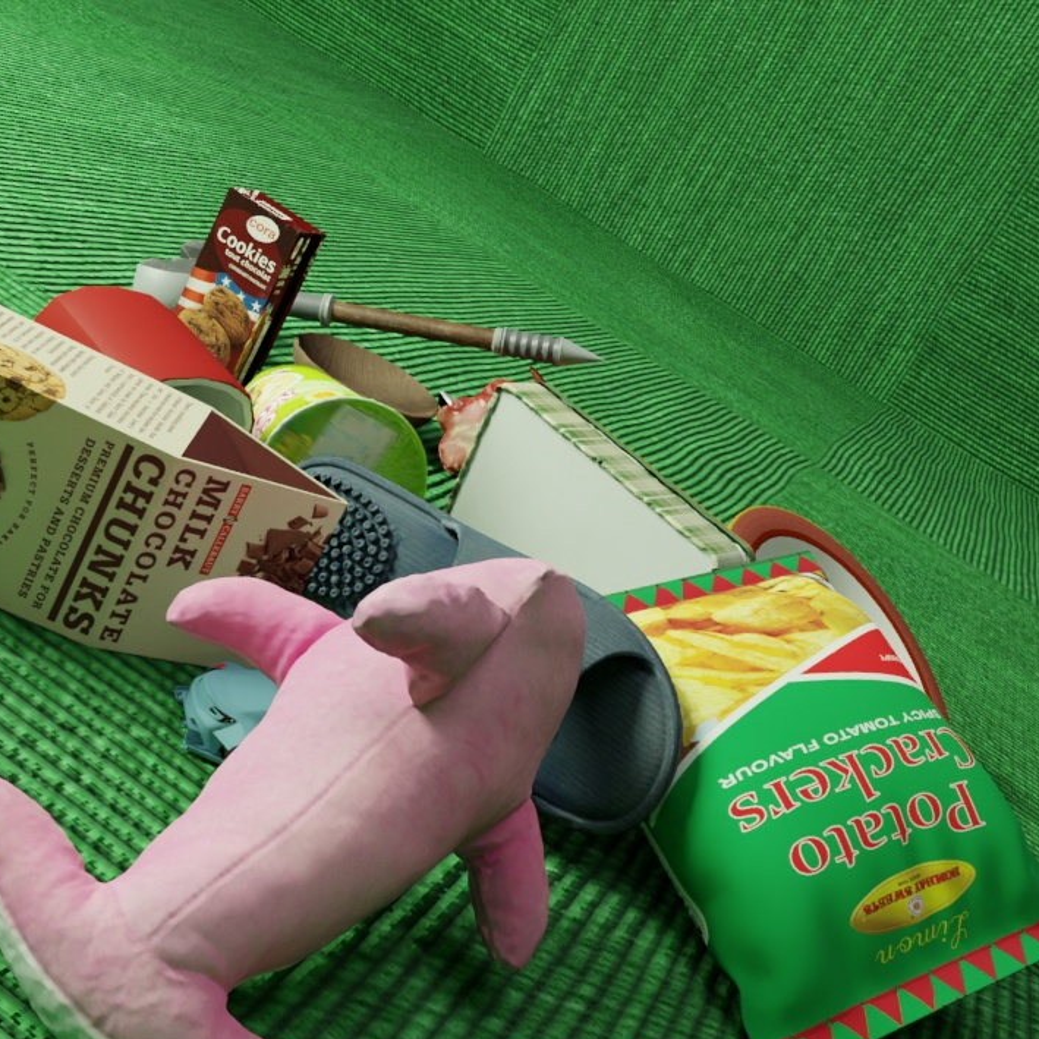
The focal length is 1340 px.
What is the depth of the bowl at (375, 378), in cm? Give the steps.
Edges: (296, 337), (437, 411)
Actual span across the line of sight ≈ 11.7 cm
Apparent span = √((437 − 296)² + (411 − 337)²) = 159 px
Depth = focal length × actual span / apparent span = 1340 × 11.7 / 159 = 98.6 cm
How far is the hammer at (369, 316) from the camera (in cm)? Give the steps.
Edges: (169, 260), (569, 364)
Actual span across the line of sight ≈ 29.6 cm
Apparent span = √((569 − 169)² + (364 − 260)²) = 413 px
Depth = focal length × actual span / apparent span = 1340 × 29.6 / 413 = 96.0 cm
